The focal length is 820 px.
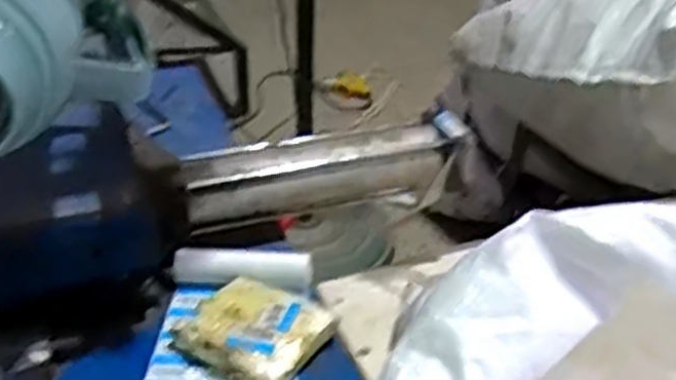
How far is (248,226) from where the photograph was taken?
2.436 feet

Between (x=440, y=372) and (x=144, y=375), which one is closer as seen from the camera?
(x=440, y=372)

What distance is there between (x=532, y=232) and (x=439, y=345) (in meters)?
0.086

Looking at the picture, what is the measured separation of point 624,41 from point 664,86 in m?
0.126

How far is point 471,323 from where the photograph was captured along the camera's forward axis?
1.504 feet

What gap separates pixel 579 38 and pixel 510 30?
143 millimetres

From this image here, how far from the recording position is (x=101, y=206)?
604 millimetres

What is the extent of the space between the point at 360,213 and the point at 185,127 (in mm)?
904

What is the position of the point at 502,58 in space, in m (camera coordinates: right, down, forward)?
(0.235, -0.189, 1.179)

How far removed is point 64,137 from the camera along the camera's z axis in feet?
2.240

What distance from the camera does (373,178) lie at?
2.466 feet

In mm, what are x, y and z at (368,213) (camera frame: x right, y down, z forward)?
(68, 51, 1835)

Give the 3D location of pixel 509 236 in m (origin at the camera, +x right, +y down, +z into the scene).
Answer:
(0.098, 0.027, 0.475)

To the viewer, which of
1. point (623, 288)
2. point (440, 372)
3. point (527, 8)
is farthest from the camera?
point (527, 8)

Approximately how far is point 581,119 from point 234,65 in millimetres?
1445

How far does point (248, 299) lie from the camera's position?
64.4 centimetres

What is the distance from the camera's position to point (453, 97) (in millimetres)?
1904

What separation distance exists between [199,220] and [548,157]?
0.819 m

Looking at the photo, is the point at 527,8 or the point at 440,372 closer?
the point at 440,372

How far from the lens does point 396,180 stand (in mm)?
759

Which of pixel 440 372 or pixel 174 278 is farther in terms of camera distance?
pixel 174 278

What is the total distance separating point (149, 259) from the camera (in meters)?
0.655

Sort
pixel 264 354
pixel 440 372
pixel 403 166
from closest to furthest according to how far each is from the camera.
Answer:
pixel 440 372 < pixel 264 354 < pixel 403 166
